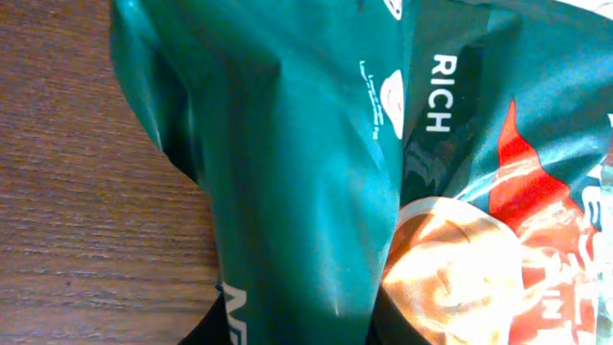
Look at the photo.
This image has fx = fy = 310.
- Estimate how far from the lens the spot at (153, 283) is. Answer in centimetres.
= 11.6
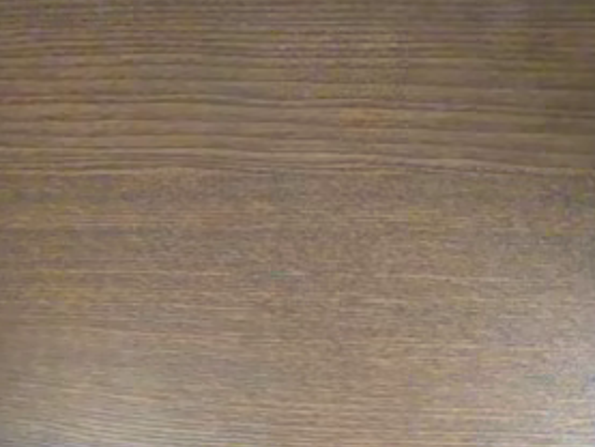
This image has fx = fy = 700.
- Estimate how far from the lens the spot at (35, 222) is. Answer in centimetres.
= 32.0
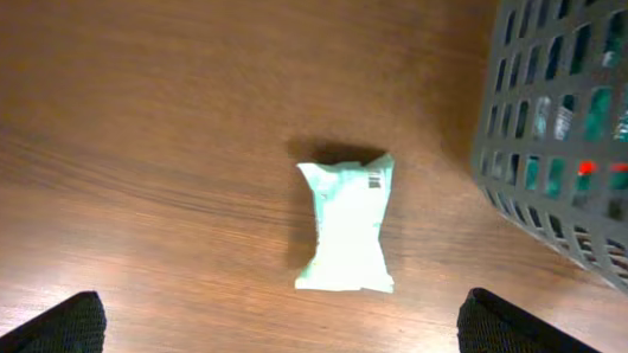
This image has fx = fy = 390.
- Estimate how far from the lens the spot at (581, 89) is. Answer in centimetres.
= 20.2
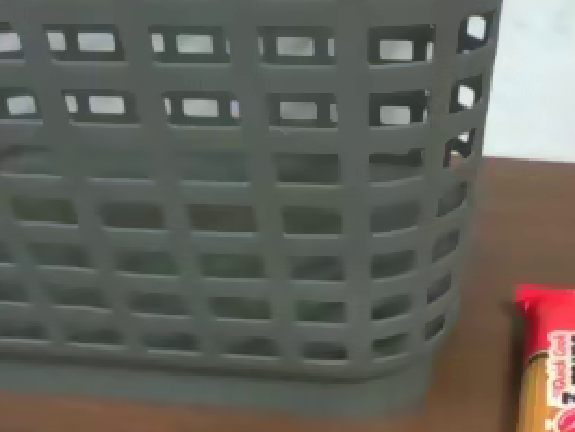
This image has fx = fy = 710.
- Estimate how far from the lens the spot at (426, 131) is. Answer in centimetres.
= 24.8
